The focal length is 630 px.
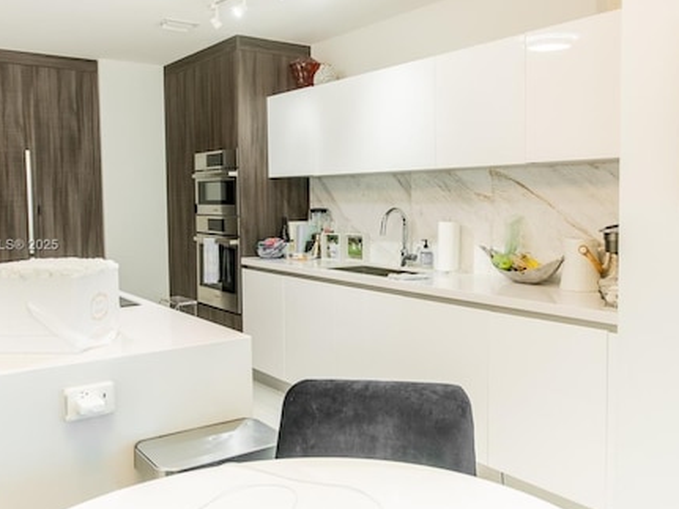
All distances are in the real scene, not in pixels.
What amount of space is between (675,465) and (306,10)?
10.2 feet

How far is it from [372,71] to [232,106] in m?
1.10

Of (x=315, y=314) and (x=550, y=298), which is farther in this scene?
(x=315, y=314)

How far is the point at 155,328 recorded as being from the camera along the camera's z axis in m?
2.27

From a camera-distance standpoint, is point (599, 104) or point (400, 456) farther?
point (599, 104)

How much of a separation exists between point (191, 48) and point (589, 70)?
3303mm

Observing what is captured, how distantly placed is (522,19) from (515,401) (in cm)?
196

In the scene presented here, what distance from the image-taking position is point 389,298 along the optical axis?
333 cm

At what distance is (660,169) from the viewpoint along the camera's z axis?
2.11 metres

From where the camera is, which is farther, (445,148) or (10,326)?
(445,148)

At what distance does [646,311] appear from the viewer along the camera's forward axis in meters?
2.19

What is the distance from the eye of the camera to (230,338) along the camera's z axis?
7.00 ft

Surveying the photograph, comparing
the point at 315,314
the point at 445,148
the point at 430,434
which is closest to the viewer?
the point at 430,434

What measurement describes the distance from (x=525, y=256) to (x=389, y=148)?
1001 mm

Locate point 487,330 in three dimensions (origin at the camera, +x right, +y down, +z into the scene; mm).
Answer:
(657, 335, 2789)

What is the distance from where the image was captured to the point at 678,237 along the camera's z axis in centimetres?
208

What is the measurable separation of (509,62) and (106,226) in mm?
3796

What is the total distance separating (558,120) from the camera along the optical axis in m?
2.68

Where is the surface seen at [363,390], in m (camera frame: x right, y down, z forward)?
(0.06, 0.36, 1.70)

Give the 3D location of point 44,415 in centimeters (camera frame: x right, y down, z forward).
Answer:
(-80, 44, 176)

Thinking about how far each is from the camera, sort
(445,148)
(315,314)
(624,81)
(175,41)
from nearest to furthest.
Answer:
(624,81)
(445,148)
(315,314)
(175,41)

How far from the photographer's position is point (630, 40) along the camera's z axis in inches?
85.4

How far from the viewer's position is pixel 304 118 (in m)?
4.27
